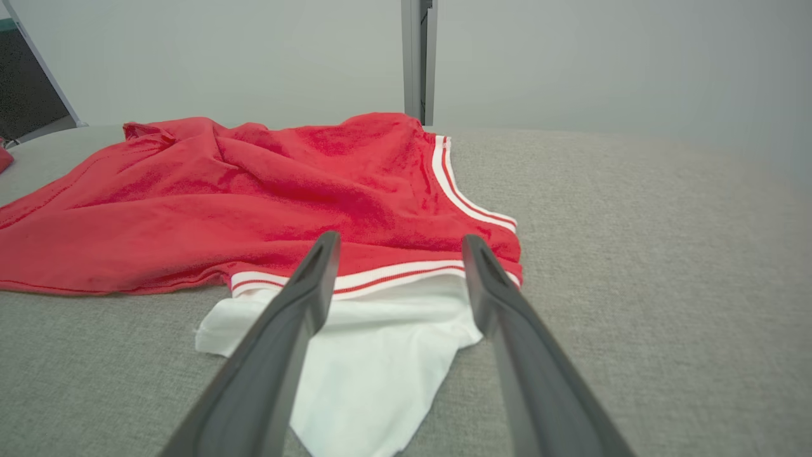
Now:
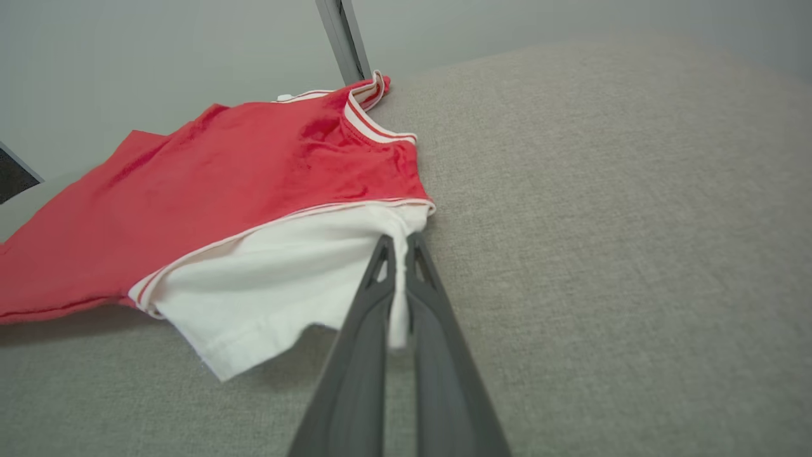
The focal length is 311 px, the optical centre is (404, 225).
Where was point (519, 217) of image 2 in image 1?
[632, 350]
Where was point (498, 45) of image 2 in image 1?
[564, 113]
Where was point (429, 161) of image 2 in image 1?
[526, 247]
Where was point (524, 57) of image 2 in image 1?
[613, 147]
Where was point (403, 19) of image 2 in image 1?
[480, 65]
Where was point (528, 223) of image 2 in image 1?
[642, 360]
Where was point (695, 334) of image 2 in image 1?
out of view
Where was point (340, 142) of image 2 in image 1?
[428, 195]
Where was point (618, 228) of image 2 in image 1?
[736, 393]
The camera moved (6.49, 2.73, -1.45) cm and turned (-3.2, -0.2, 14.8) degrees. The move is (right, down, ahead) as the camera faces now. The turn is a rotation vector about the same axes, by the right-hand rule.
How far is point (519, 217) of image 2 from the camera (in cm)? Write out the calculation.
Same point in image 1: (632, 350)
Lens distortion: small
Corrected for the turn = (632, 350) rotated by (3.2, 0.2, -14.8) degrees = (652, 270)
Parallax in x = 652 − 519 = 133 px
Pixels from centre = 652 − 404 = 248 px
Depth = (focal length × move right − pixels from centre × move ahead) ÷ parallax = (311 × 6.49 − 248 × (-1.45)) ÷ 133 = (2018.39 − (-359.6)) ÷ 133 = 2377.99 ÷ 133 = 17.9 cm
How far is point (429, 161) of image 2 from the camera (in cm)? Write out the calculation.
Same point in image 1: (526, 247)
Lens distortion: small
Corrected for the turn = (526, 247) rotated by (3.2, 0.2, -14.8) degrees = (527, 198)
Parallax in x = 527 − 429 = 98 px
Pixels from centre = 527 − 404 = 123 px
Depth = (focal length × move right − pixels from centre × move ahead) ÷ parallax = (311 × 6.49 − 123 × (-1.45)) ÷ 98 = (2018.39 − (-178.35)) ÷ 98 = 2196.74 ÷ 98 = 22.4 cm
